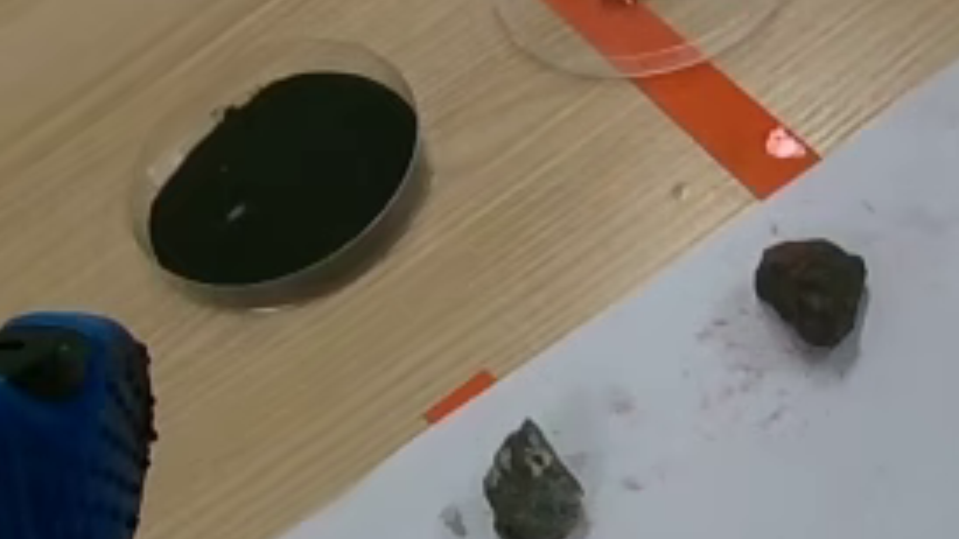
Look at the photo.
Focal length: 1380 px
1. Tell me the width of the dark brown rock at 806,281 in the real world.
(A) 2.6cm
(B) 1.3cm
A
